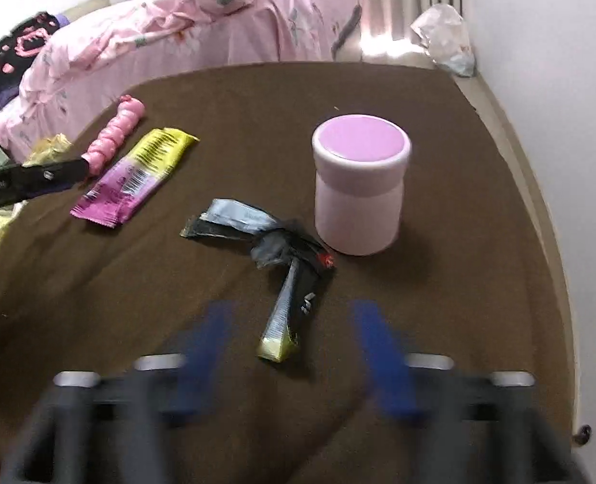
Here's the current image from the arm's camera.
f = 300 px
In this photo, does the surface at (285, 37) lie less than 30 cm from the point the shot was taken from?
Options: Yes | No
No

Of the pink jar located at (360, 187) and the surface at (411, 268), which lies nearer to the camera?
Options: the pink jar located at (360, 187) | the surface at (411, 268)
the pink jar located at (360, 187)

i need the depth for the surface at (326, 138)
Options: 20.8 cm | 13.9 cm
13.9 cm

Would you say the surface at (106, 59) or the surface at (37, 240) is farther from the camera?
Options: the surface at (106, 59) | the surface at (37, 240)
the surface at (106, 59)

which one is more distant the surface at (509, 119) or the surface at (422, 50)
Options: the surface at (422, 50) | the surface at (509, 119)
the surface at (422, 50)

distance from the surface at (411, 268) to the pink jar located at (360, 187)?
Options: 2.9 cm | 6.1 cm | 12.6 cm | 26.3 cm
6.1 cm

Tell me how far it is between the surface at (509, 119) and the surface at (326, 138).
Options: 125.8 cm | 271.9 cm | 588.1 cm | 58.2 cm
125.8 cm

